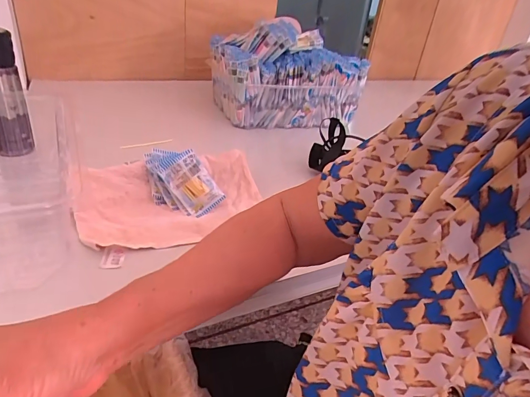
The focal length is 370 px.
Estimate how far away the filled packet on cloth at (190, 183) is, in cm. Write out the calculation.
Edges: (168, 153), (209, 211)
Real size ≈ 11.9 cm
Size in the image = √((209 - 168)² + (211 - 153)²) = 71 px
Distance from the camera = focal length · real size / size in the image = 370 · 11.9 / 71 = 62.0 cm
